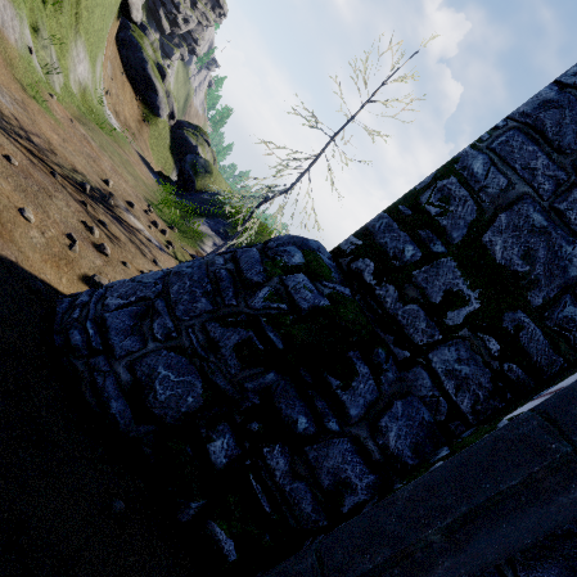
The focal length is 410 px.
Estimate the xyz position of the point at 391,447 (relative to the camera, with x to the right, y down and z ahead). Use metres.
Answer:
(1.04, 1.64, 4.09)

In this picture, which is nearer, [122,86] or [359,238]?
[359,238]

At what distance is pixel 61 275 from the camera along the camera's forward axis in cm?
572

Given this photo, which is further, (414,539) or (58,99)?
(58,99)

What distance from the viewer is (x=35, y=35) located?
47.3ft

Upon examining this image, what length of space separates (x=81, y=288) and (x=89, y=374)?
7.32 ft

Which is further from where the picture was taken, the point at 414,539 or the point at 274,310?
the point at 274,310

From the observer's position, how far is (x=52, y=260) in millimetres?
5749

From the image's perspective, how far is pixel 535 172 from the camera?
4704 mm

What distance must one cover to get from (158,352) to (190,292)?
0.74 metres

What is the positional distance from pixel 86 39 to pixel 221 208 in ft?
30.2

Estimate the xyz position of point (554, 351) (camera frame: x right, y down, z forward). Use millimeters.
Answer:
(2740, 671, 4236)

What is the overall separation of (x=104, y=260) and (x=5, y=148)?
242 centimetres

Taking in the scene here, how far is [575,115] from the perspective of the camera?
472 cm

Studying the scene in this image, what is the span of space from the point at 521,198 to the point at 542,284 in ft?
3.28

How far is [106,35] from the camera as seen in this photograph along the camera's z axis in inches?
904

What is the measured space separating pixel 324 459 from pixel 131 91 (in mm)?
38602

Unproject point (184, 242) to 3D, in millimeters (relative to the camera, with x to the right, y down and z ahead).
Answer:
(-3715, -1561, 14703)

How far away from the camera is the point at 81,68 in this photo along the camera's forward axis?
19.2 meters

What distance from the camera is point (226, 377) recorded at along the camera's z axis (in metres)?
4.21

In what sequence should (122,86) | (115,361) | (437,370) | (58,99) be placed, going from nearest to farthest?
(115,361) < (437,370) < (58,99) < (122,86)

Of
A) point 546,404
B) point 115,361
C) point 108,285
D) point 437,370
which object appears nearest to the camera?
point 546,404

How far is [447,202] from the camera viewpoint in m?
4.92
